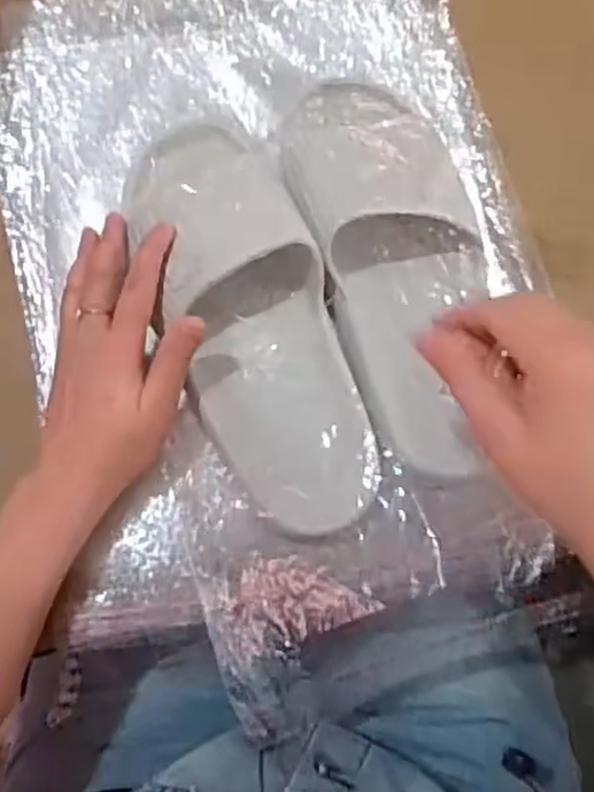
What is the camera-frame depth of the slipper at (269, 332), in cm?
49.6
